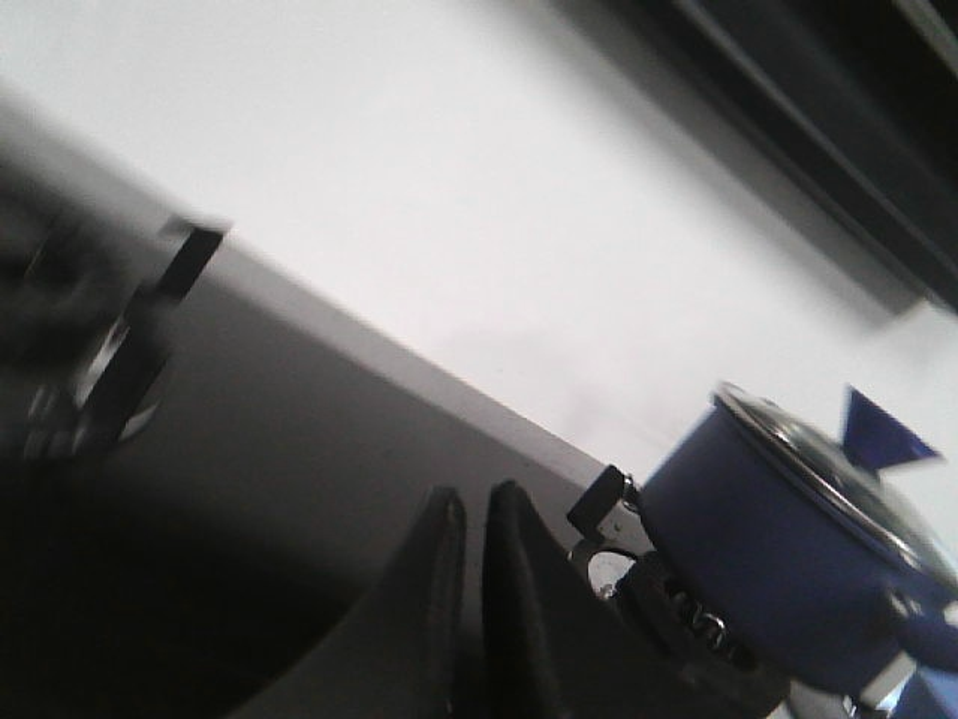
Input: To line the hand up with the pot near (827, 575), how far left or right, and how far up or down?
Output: Right: 16.7 centimetres, down: 16.0 centimetres.
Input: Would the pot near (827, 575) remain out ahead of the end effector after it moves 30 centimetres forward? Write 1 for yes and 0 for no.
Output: 0
